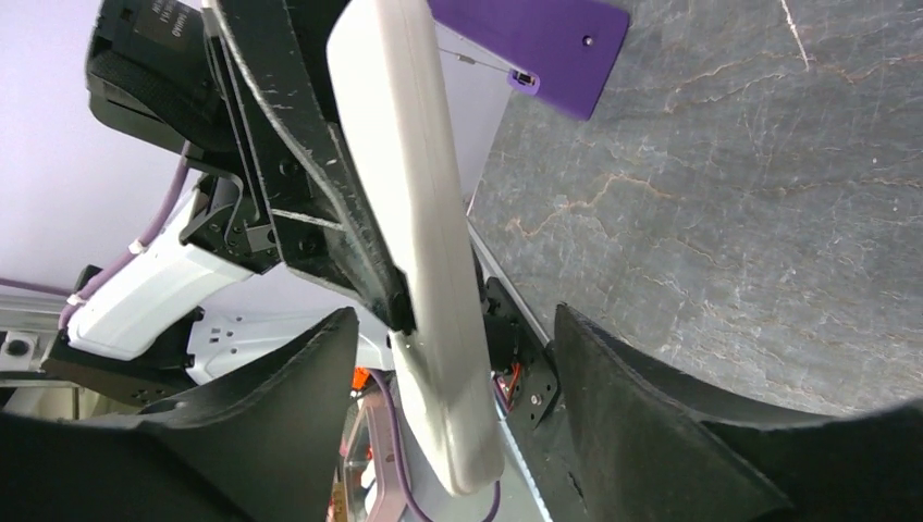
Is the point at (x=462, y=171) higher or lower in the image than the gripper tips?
higher

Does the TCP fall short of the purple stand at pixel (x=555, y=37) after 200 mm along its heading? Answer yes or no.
yes

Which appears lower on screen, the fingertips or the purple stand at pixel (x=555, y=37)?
the fingertips

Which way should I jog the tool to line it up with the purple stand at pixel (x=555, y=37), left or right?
right

